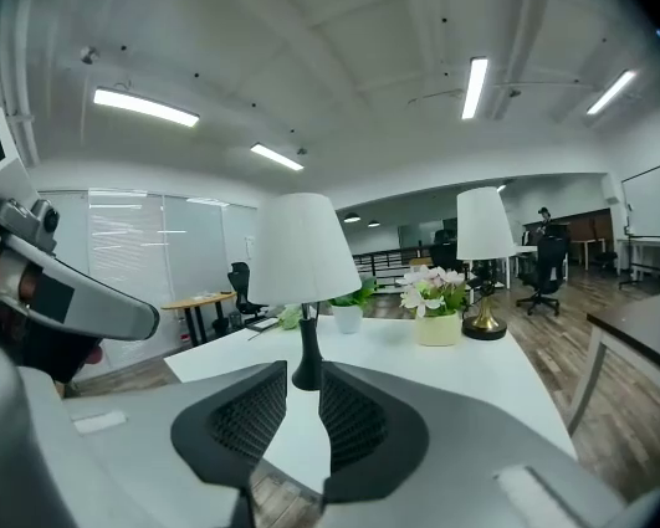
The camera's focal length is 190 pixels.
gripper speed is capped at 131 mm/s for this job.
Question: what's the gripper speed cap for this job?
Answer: 131 mm/s

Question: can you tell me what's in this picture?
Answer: a robot gripper is reaching toward a white-shaded lamp on a white table, with potted plants and a second lamp nearby in an office-like room with desks and chairs.

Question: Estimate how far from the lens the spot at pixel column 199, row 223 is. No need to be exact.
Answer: 9 ft.

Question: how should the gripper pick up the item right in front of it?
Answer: close gently around the slim dark stem and keep it upright so the shade doesn't tip or get crushed.

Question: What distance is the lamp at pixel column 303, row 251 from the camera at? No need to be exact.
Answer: 1 ft.

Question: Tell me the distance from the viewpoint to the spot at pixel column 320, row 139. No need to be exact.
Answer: 12 ft.

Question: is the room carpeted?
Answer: no, the floor has a wood-plank look.

